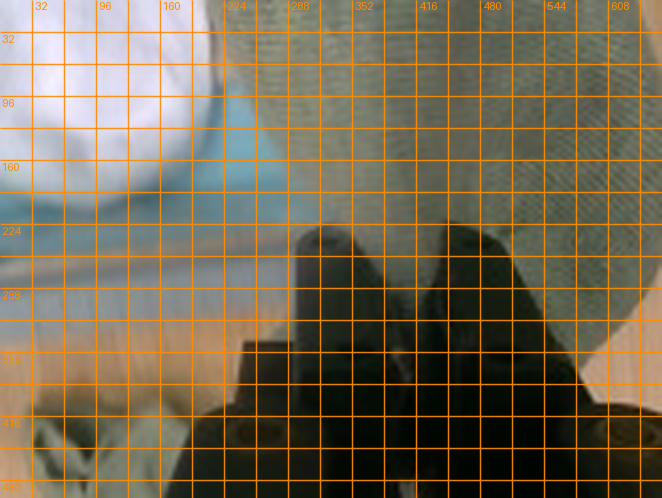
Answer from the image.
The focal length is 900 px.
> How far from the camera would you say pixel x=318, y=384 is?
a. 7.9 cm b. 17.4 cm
a
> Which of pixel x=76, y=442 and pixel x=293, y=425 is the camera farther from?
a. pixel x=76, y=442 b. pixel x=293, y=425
a
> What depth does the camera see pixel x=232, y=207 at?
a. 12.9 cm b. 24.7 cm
b
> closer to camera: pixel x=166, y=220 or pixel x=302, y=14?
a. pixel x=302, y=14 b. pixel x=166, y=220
a
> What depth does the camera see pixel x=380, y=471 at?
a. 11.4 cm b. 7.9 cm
b
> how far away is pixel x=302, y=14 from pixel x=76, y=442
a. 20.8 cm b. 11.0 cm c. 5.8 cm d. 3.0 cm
a
